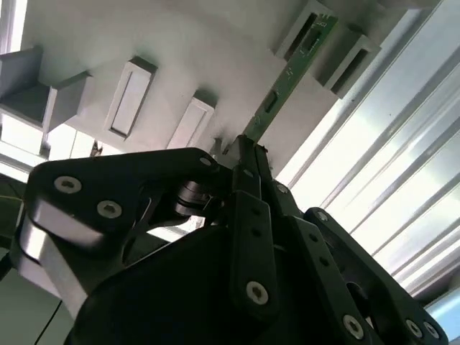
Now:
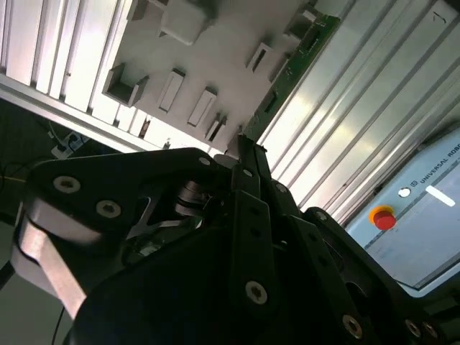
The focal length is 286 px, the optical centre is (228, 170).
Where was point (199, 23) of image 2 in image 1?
out of view
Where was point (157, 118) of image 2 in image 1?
[111, 145]
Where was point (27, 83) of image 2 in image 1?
out of view
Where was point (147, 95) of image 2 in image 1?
[90, 108]
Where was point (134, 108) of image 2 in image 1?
[72, 130]
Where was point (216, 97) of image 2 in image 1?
[214, 110]
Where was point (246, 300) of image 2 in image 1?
on the gripper
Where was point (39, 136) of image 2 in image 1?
hidden
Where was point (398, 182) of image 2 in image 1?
out of view
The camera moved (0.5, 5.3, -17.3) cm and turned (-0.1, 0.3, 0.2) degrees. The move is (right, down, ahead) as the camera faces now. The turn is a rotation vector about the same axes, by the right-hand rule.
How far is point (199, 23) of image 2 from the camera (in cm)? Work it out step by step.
In image 1: out of view, so can't triangulate
Depth ≈ 21.3 cm
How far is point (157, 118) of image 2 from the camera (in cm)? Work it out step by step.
In image 1: (111, 145)
Lens distortion: small
Corrected for the turn = (111, 145) rotated by (0.1, -0.3, -0.2) degrees = (109, 145)
Disparity in x = 109 - 157 = -48 px
Pixels from centre = 109 - 228 = -119 px
Depth = (focal length * move right - pixels from centre * move ahead) / disparity = (286 * 0.5 - (-119) * (-17.3)) / (-48) = (143 - 2058.7) / (-48) = -1915.7 / (-48) = 39.9 cm
